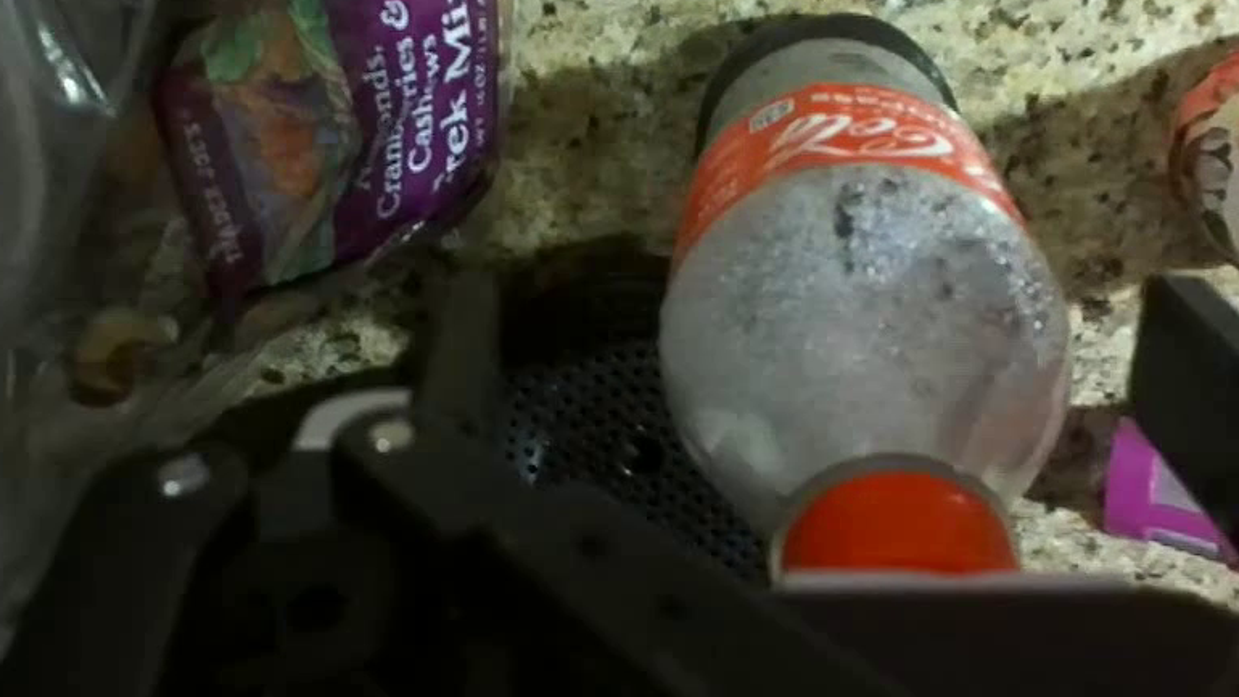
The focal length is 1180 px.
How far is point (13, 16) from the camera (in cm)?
17.1
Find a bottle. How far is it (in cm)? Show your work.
Location: (863, 314)
Opposite edges: (666, 295), (1059, 292)
Size in the image = √((1059 - 666)² + (295 - 292)²) = 393 px
Physical size ≈ 6.4 cm
Depth = focal length × physical size / size in the image = 1180 × 6.4 / 393 = 19.2 cm
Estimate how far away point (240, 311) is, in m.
0.257
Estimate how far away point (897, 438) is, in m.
0.165
